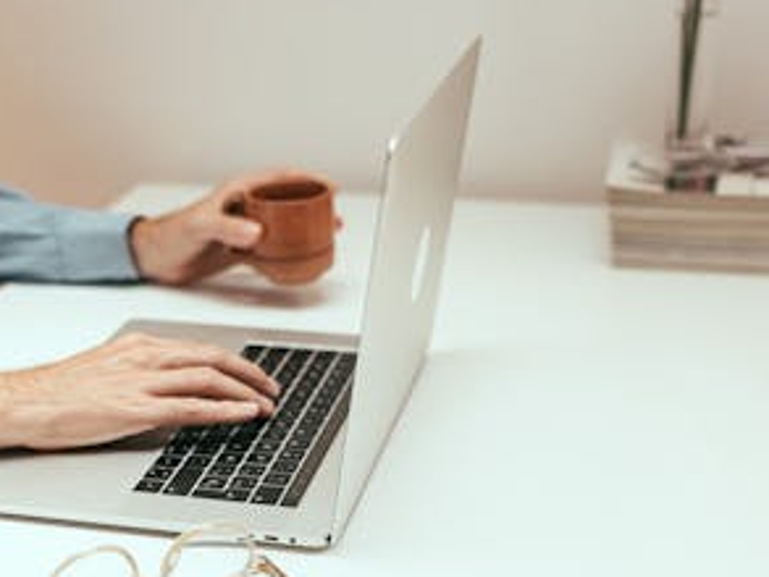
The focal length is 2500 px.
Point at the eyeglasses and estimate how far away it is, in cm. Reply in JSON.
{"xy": [177, 575], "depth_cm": 142.3}
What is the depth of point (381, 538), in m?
1.459
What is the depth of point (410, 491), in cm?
151.6
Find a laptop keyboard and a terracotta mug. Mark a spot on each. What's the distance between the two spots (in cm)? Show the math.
Laptop keyboard: pixel (263, 441), depth ≈ 155.5 cm
Terracotta mug: pixel (292, 229), depth ≈ 180.4 cm
Difference in the image plane ≈ 15.2 cm
Depth difference = 180.4 - 155.5 = 24.9 cm
Straight-line distance = √(difference in the image plane² + depth difference²) = √(15.2² + 24.9²) = 29.2 cm
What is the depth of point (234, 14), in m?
2.111
